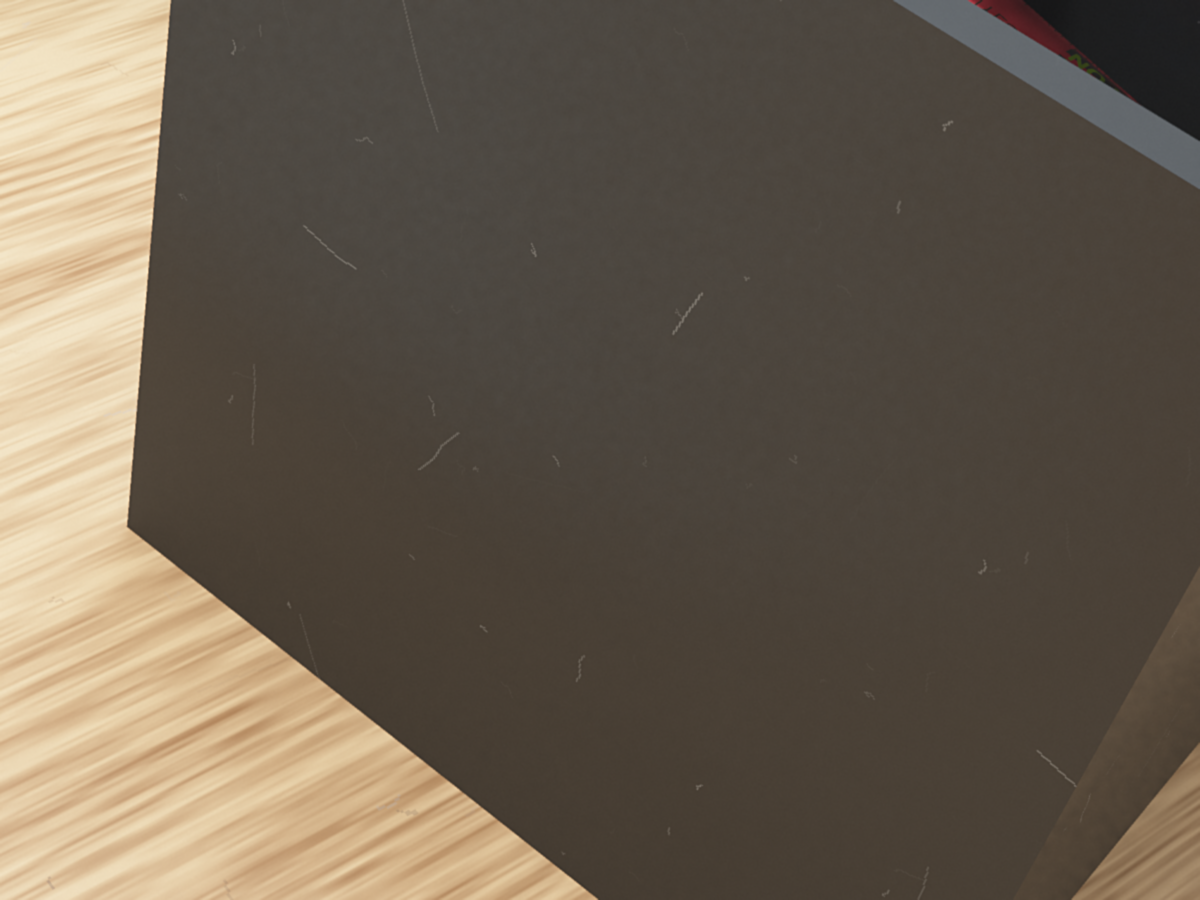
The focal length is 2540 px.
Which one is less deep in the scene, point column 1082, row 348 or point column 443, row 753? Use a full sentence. Between point column 1082, row 348 and point column 443, row 753, the one more in the foreground is point column 1082, row 348.
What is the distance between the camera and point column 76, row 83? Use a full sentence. In this image, the depth of point column 76, row 83 is roughly 63.2 cm.
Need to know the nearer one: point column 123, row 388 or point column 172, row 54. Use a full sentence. In the comparison between point column 123, row 388 and point column 172, row 54, the closer to the camera is point column 172, row 54.
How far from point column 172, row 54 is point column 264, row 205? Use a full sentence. A straight line from point column 264, row 205 to point column 172, row 54 would be 3.1 cm long.
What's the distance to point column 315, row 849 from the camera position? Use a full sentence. The camera is separated from point column 315, row 849 by 49.4 cm.
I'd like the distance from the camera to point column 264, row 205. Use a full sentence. Along the camera's viewing axis, point column 264, row 205 is 45.1 cm out.
